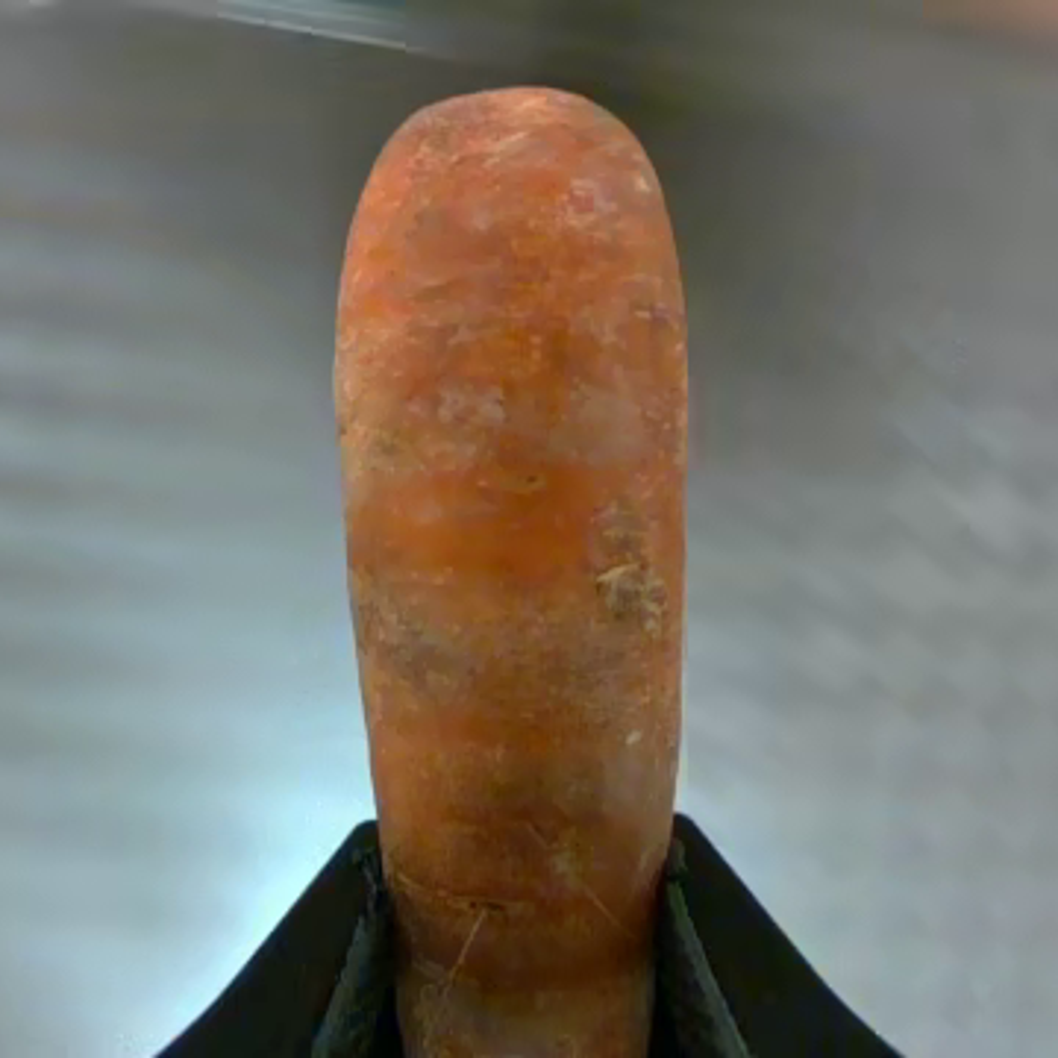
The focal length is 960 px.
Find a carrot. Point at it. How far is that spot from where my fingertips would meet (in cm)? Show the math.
Where the fingertips would meet: at (500, 868), depth ≈ 9.5 cm
Carrot: at (509, 307), depth ≈ 7.3 cm
Ahead = object depth - fingertip depth = 7.3 - 9.5 = -2.2 cm
Right of the fingertips ≈ 0.1 cm
Down from the fingertips ≈ -5.1 cm
Distance = √(ahead² + right² + down²) = √((-2.2)² + 0.1² + (-5.1)²) = 5.6 cm
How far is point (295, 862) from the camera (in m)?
0.201
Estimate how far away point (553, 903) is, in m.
0.078
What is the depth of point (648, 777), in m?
0.079
